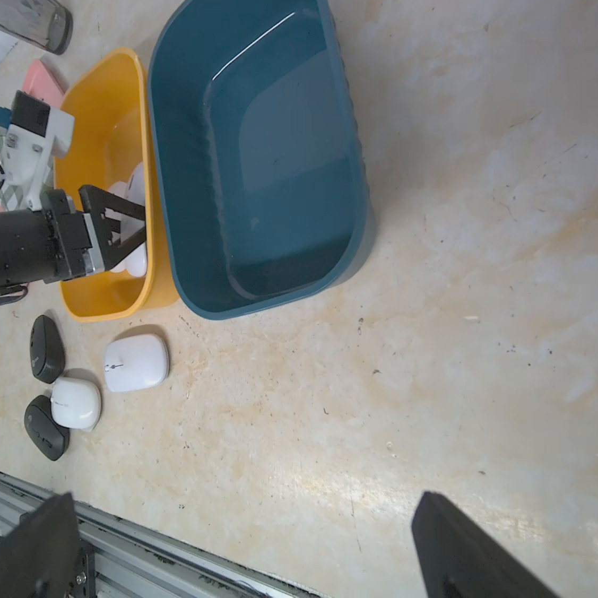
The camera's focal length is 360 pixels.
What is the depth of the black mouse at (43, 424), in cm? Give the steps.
True span ≈ 8.5 cm
Edge pixels: (30, 402), (62, 454)
Span in pixels = √((62 - 30)² + (454 - 402)²) = 61 px
Distance = focal length · true span / span in pixels = 360 · 8.5 / 61 = 50.2 cm
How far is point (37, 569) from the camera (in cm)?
7.6
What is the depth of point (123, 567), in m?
0.425
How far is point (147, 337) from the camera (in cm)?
39.4
